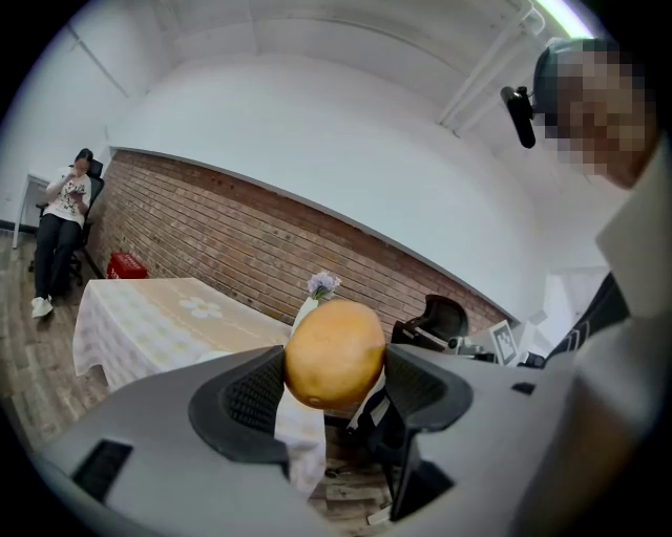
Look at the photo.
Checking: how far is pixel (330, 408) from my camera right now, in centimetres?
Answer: 7.6 centimetres.
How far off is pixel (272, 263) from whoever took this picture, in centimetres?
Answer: 95.5 centimetres.
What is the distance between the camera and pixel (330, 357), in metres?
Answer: 0.080 metres.
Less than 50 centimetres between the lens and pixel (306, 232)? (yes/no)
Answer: No.
